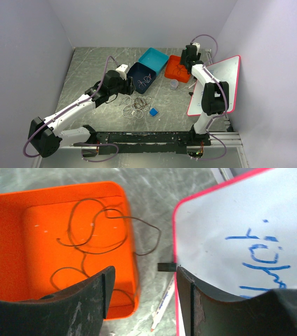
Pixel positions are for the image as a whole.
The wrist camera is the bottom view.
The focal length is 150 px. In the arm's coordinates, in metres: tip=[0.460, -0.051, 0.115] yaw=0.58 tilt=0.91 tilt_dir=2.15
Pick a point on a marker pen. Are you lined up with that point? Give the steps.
Marker pen: at (164, 302)
Spot straight below the gripper: (148, 264)
Offset right in the image ≈ 0.028 m
Offset up in the image ≈ -0.061 m
Image right, in the arm's axes = (cos(yaw), sin(yaw)) = (cos(0.58), sin(0.58)) = (0.836, 0.548)
Image up, in the arm's axes = (-sin(yaw), cos(yaw)) = (-0.548, 0.836)
Move = offset right · image right + offset up · image up = 0.028 · (0.836, 0.548) + (-0.061) · (-0.548, 0.836) = (0.057, -0.036) m
Goal = tip + move = (0.460, -0.051) + (0.057, -0.036) = (0.517, -0.087) m
Distance to move = √(0.057² + (-0.036)²) = 0.067 m
Lined up (within 0.02 m)? 0.067 ≥ 0.02, so no
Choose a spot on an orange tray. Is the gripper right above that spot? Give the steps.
Orange tray: at (14, 238)
Spot straight below the gripper: (148, 264)
Offset right in the image ≈ -0.211 m
Offset up in the image ≈ 0.041 m
Image right, in the arm's axes = (cos(yaw), sin(yaw)) = (cos(0.58), sin(0.58)) = (0.836, 0.548)
Image up, in the arm's axes = (-sin(yaw), cos(yaw)) = (-0.548, 0.836)
Move = offset right · image right + offset up · image up = -0.211 · (0.836, 0.548) + 0.041 · (-0.548, 0.836) = (-0.199, -0.081) m
Goal = tip + move = (0.460, -0.051) + (-0.199, -0.081) = (0.261, -0.132) m
Distance to move = √((-0.199)² + (-0.081)²) = 0.215 m
Lined up (within 0.02 m)? 0.215 ≥ 0.02, so no
